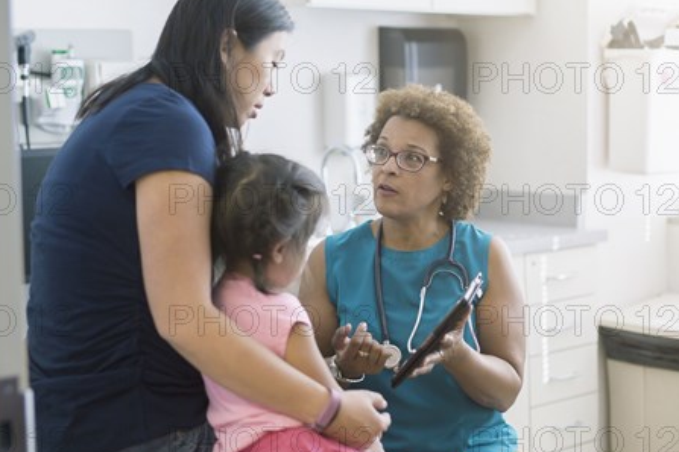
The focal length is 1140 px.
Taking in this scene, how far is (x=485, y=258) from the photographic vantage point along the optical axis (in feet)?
7.01

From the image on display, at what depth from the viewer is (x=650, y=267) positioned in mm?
3924

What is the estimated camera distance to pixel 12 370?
3.88 feet

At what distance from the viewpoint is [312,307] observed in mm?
2185

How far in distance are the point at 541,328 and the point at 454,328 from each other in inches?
65.4

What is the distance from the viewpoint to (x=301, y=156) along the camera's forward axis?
3617 mm

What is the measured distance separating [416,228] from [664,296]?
2.01m

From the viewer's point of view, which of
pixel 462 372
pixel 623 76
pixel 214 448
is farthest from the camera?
pixel 623 76

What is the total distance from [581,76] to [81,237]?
2.39 metres

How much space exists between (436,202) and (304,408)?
746 mm

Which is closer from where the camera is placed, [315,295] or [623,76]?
[315,295]

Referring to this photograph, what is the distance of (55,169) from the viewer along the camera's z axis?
66.1 inches

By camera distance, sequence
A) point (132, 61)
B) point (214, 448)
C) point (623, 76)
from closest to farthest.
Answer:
point (214, 448) < point (132, 61) < point (623, 76)

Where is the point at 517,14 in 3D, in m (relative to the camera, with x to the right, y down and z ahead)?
(0.58, -0.69, 3.74)

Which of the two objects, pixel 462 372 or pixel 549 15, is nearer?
pixel 462 372

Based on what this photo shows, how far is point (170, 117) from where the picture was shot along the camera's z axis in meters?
1.58

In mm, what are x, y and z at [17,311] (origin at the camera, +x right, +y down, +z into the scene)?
(-340, 91, 1196)

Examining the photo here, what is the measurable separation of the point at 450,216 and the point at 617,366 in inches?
65.3

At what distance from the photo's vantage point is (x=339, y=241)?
2227 mm

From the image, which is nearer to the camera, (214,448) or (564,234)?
(214,448)

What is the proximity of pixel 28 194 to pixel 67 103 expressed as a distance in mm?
367

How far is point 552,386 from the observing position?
3.49 m

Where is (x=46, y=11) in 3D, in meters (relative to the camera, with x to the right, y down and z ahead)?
(-0.77, -0.56, 2.97)
